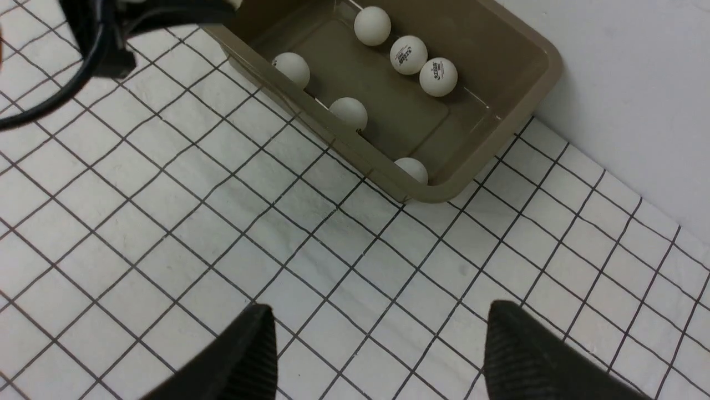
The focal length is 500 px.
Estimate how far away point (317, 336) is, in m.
0.43
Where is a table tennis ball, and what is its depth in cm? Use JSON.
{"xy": [437, 75], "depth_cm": 52.9}
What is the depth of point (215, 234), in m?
0.46
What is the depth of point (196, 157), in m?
0.48
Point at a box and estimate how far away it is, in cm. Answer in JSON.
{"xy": [450, 131], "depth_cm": 53.9}
